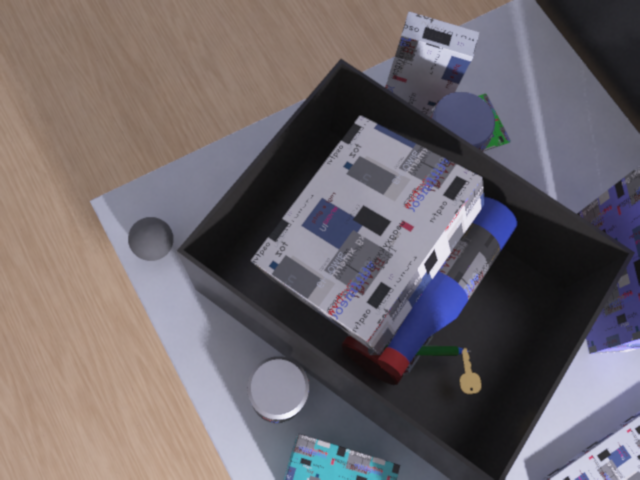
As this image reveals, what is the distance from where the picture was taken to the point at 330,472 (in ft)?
2.25

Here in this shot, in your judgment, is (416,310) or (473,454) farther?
(473,454)

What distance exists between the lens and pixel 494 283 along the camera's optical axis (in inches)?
33.50

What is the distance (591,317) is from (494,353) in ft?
0.57

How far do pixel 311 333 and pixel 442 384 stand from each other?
17.9cm

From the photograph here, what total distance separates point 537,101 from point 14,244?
4.597ft

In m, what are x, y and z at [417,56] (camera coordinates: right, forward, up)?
(0.122, 0.792, 0.230)

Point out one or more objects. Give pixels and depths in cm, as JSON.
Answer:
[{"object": "ball", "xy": [150, 238], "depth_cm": 78.2}, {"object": "bottle", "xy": [451, 284], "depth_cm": 69.0}]

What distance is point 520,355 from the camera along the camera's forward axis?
32.38 inches

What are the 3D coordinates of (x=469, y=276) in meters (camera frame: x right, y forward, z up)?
(0.166, 0.699, -0.040)

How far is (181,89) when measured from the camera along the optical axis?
1895mm

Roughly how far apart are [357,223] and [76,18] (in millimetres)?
1642

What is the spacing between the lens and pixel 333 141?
90.0cm

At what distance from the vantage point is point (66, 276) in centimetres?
169.4

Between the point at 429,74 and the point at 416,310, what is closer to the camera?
the point at 416,310

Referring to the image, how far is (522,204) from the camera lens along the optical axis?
75.1cm

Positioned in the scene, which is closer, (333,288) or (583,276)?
(333,288)

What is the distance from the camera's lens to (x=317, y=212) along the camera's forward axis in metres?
0.69
